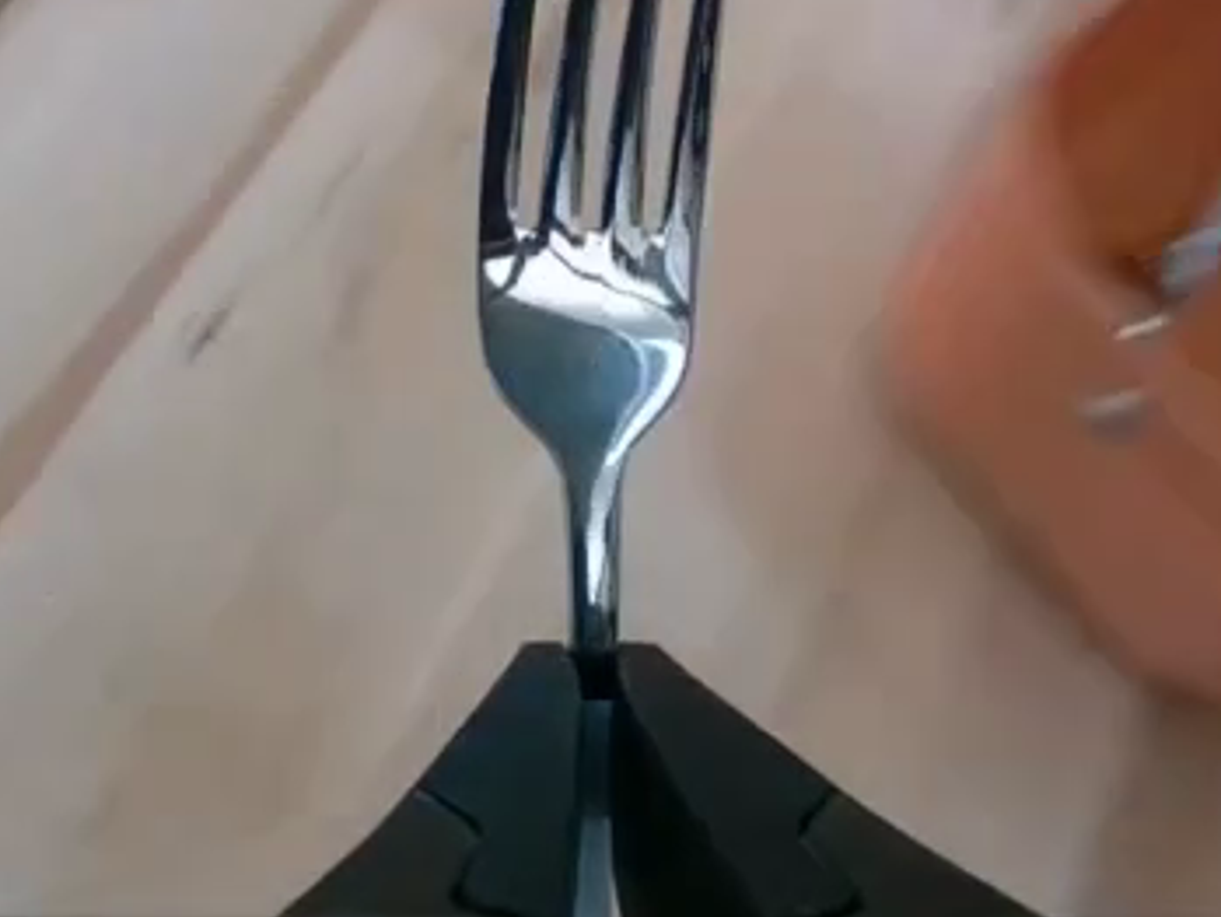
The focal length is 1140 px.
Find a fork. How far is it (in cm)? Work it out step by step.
Position in the image: (586, 278)
Edges: (476, 253), (695, 274)
Span in pixels = √((695 - 476)² + (274 - 253)²) = 220 px
Real span ≈ 2.0 cm
Distance = focal length × real span / span in pixels = 1140 × 2.0 / 220 = 10.4 cm
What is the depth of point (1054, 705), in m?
0.238
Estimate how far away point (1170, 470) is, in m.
0.192
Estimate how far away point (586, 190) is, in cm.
10.5
